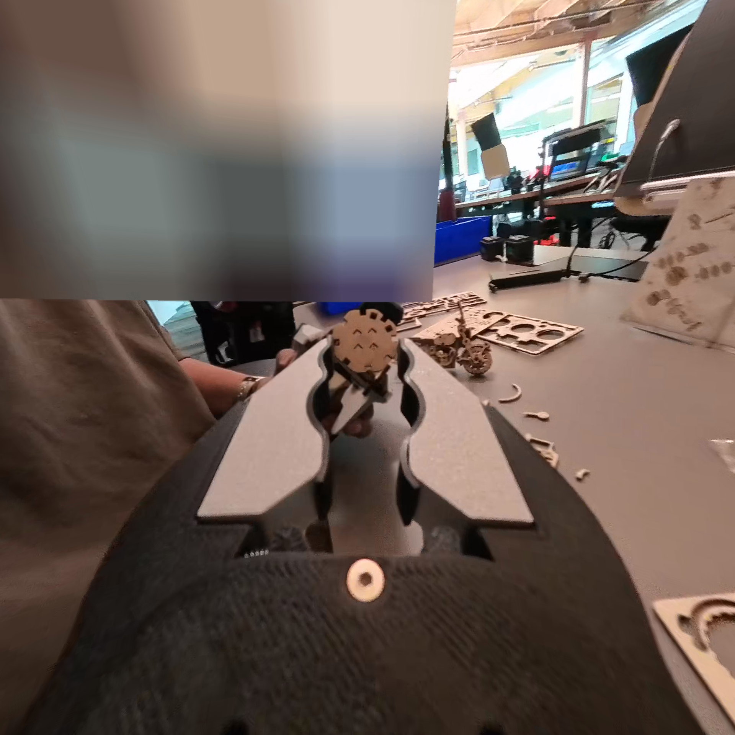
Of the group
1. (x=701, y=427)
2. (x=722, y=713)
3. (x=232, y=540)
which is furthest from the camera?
(x=701, y=427)

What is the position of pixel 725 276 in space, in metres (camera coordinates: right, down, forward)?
(0.370, -0.094, 0.318)

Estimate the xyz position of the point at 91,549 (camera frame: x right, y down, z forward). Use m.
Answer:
(-0.157, 0.104, 0.176)

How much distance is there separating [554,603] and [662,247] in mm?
480

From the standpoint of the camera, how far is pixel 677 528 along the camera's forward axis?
18.5 cm

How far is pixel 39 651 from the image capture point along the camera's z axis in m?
0.13

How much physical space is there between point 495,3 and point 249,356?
273.90 inches

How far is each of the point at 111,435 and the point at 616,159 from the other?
2.54m

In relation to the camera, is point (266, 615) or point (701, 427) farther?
point (701, 427)

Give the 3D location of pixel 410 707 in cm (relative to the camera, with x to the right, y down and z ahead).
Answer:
(0.5, 4.2, 3.8)

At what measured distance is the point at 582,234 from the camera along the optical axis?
7.515 feet

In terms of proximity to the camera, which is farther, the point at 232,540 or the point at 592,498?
the point at 592,498

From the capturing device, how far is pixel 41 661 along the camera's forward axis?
0.13 meters

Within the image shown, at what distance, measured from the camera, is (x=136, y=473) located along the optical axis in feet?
0.74

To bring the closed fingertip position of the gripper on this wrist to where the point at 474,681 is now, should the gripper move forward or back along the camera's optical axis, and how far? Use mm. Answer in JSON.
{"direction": "back", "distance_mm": 112}

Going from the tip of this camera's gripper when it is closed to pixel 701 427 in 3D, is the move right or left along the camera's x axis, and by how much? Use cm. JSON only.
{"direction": "right", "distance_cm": 26.4}

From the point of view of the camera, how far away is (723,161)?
341 millimetres

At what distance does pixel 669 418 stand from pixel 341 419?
0.902ft

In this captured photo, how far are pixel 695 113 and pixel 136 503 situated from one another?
702mm

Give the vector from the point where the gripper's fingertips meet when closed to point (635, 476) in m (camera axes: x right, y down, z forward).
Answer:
(0.192, 0.092, 0.068)

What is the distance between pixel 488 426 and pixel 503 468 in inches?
0.56

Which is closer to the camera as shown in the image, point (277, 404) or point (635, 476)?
point (277, 404)

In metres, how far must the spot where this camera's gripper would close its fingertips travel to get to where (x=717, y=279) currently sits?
0.41

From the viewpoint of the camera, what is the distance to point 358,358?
0.505 ft

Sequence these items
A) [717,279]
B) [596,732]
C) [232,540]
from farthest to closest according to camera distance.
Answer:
[717,279]
[232,540]
[596,732]

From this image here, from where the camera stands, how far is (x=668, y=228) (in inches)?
13.99

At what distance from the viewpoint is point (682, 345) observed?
0.34m
